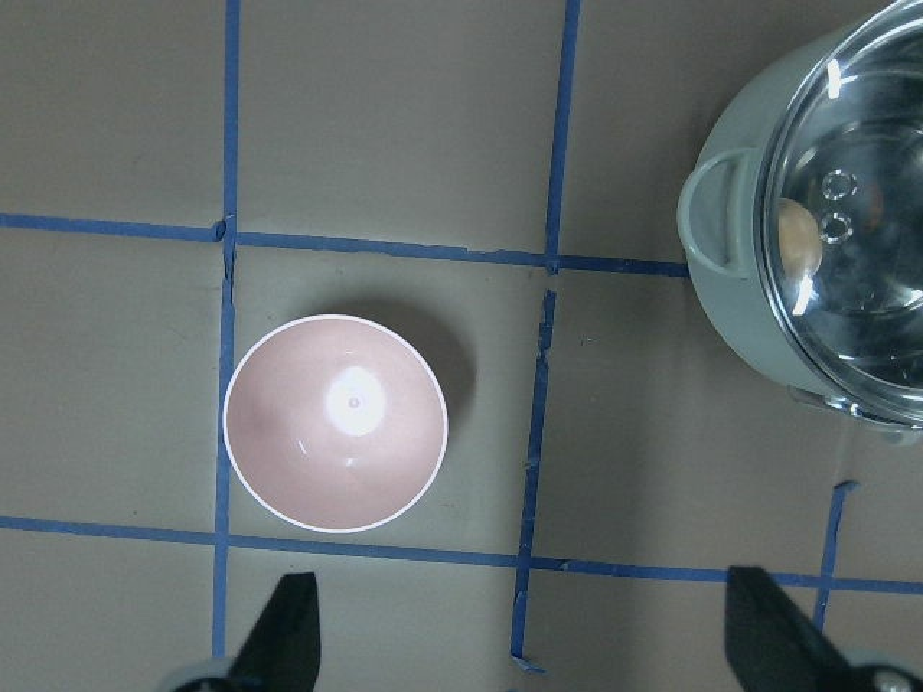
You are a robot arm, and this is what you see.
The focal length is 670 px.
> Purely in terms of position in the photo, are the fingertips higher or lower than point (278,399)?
Lower
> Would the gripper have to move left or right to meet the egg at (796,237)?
Right
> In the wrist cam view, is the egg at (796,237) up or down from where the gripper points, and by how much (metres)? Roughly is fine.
Up 0.10 metres
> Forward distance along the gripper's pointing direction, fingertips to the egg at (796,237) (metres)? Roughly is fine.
Approx. 0.27 metres
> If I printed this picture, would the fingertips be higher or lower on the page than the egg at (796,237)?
Lower
